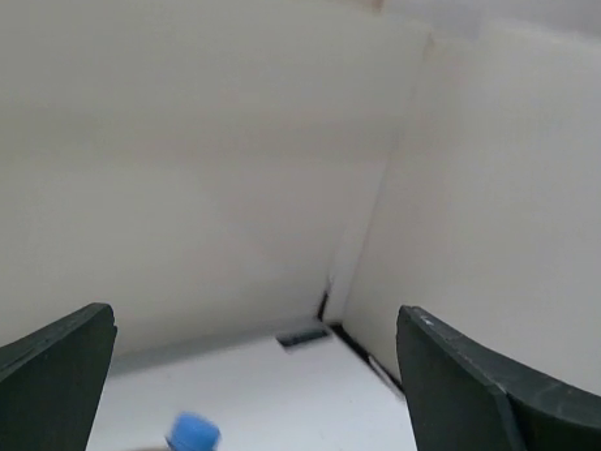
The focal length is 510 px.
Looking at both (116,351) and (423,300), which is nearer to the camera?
(116,351)

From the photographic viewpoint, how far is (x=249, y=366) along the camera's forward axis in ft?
2.562

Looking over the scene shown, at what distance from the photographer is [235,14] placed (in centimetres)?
61.5

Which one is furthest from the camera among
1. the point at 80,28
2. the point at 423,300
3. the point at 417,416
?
the point at 423,300

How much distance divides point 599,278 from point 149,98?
593 mm

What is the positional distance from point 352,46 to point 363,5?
7.0cm

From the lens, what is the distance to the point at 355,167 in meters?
0.868

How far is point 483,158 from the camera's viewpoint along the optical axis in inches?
29.96

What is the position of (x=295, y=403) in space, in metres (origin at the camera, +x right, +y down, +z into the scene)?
(-0.008, 0.260, 0.734)

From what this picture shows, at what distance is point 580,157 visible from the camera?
2.154 feet

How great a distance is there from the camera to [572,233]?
0.673m

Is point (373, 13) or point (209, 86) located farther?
point (373, 13)

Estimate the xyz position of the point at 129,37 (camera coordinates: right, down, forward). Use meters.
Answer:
(-0.185, -0.204, 0.556)

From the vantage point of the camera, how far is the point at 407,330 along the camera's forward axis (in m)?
0.139

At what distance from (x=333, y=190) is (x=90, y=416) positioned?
0.750 m

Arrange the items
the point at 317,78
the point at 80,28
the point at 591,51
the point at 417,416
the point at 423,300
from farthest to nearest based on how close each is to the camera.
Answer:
the point at 423,300, the point at 317,78, the point at 591,51, the point at 80,28, the point at 417,416

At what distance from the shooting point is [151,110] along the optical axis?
0.610 meters

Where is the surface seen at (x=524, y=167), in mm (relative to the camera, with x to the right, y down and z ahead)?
(302, -77, 713)

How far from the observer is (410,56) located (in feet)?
2.675

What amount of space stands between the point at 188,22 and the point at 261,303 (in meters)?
0.483

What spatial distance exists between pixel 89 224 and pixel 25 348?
57.0 centimetres

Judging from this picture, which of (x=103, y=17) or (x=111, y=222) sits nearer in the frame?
(x=103, y=17)

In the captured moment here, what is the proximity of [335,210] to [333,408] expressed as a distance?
13.02 inches
